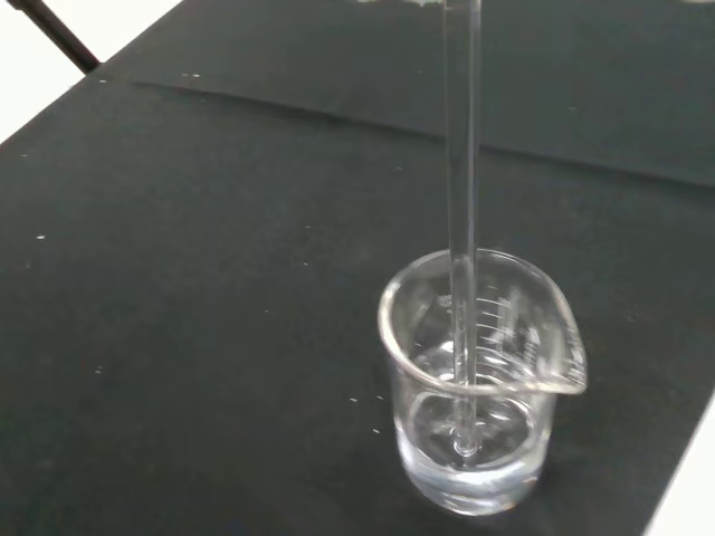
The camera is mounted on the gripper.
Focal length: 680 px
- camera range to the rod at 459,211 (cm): 41.7
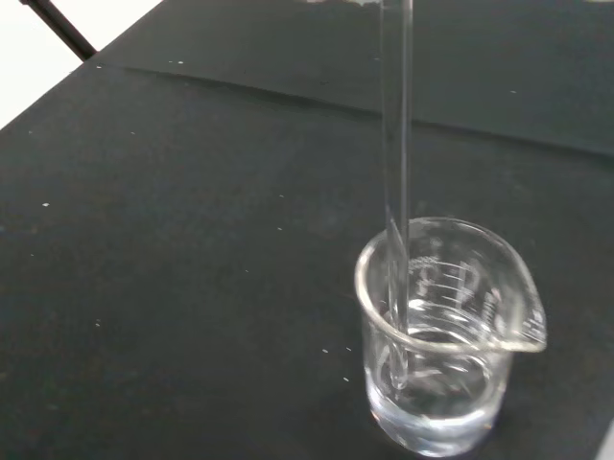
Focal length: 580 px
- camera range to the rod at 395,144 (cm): 44.0
